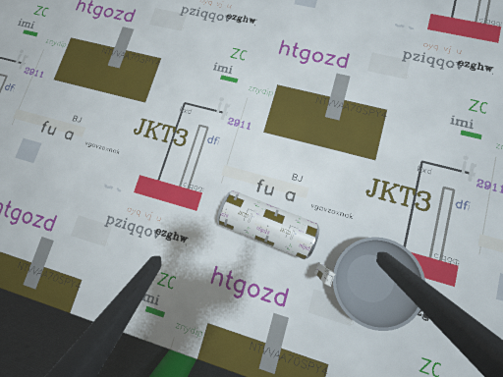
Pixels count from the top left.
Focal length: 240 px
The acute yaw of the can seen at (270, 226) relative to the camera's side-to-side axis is 22°.
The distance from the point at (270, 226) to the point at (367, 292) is 0.17 metres.
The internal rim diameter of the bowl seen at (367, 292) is 0.11 metres.
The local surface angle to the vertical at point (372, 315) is 45°.
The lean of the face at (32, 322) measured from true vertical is 0°.
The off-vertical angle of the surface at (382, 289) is 90°.
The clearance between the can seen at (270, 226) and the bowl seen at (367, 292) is 0.04 metres.
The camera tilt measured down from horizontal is 81°.
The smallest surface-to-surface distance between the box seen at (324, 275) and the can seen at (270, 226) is 0.02 metres.
